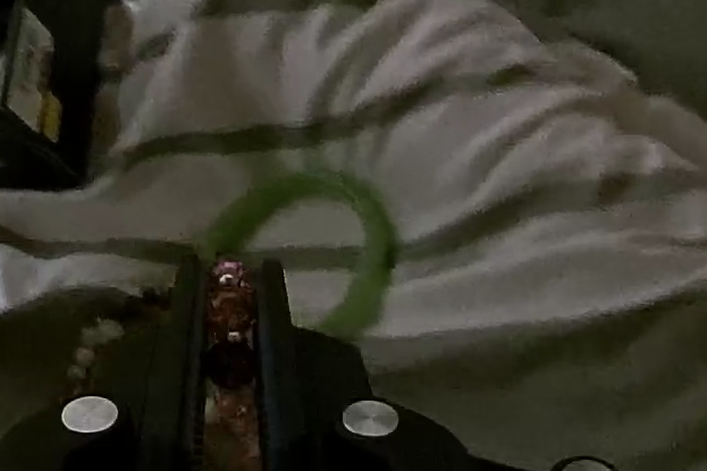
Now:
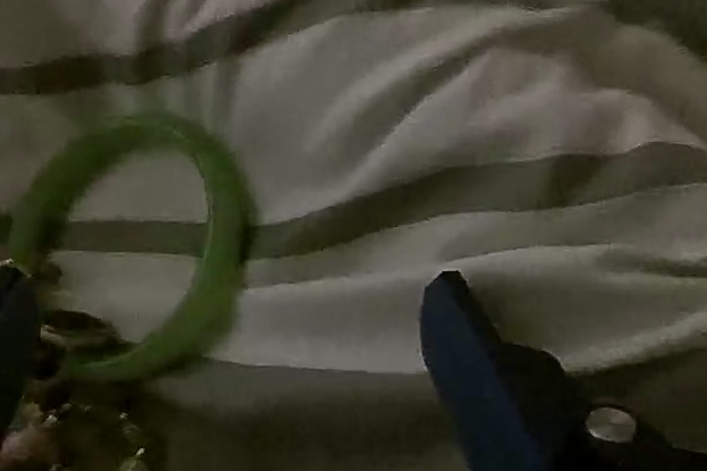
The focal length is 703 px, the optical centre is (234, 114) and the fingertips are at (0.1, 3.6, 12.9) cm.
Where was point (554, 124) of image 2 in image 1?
[599, 157]
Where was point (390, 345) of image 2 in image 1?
[496, 307]
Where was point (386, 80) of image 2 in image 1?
[492, 134]
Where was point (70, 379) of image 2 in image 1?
[252, 355]
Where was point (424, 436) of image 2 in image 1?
[523, 365]
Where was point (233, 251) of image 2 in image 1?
[381, 263]
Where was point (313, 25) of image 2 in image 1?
[441, 101]
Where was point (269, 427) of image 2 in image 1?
[406, 376]
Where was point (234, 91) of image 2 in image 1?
[384, 147]
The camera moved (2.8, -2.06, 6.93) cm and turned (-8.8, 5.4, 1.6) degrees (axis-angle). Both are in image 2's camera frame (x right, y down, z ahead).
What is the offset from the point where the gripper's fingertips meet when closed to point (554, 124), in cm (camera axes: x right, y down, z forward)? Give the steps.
In image 1: (599, 157)
Lens distortion: significant, but it mostly cancels in the depth
With the camera's turn undone = (599, 157) rotated by (8.8, -5.4, -1.6) degrees = (519, 40)
Shift in y = 40 - 124 = -84 px
Pixels from centre = 40 - 114 = -74 px
Depth = (focal length · move down - pixels from centre · move ahead) / shift = (703 · (-2.06) - (-74) · 6.93) / (-84) = (-1448.18 - (-512.82)) / (-84) = -935.36 / (-84) = 11.1 cm
Right of the camera ≈ 5.5 cm
Down from the camera ≈ 0.2 cm
From the fingertips = (right, down, depth) - fingertips = (5.5, 0.2, 11.1) - (0.1, 3.6, 12.9) = (5.4, -3.4, -1.8) cm
Between the fingers? no
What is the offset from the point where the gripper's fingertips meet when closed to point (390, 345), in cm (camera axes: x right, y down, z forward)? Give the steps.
In image 1: (496, 307)
Lens distortion: significant, but it mostly cancels in the depth
With the camera's turn undone = (496, 307) rotated by (8.8, -5.4, -1.6) degrees = (420, 185)
Shift in y = 185 - 345 = -160 px
Pixels from centre = 185 - 114 = 71 px
Depth = (focal length · move down - pixels from centre · move ahead) / shift = (703 · (-2.06) - 71 · 6.93) / (-160) = (-1448.18 - 492.03) / (-160) = -1940.21 / (-160) = 12.1 cm
Right of the camera ≈ 2.8 cm
Down from the camera ≈ 4.2 cm
From the fingertips = (right, down, depth) - fingertips = (2.8, 4.2, 12.1) - (0.1, 3.6, 12.9) = (2.7, 0.6, -0.8) cm
Between the fingers? maybe
